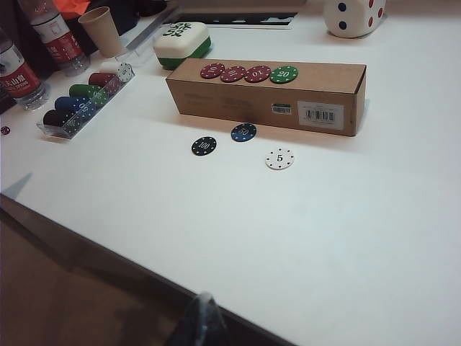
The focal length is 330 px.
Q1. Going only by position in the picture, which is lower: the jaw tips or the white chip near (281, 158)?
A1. The jaw tips.

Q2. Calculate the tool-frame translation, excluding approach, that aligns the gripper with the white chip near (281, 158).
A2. 6.4 cm right and 13.1 cm down.

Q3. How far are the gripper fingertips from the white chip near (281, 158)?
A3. About 35.2 cm.

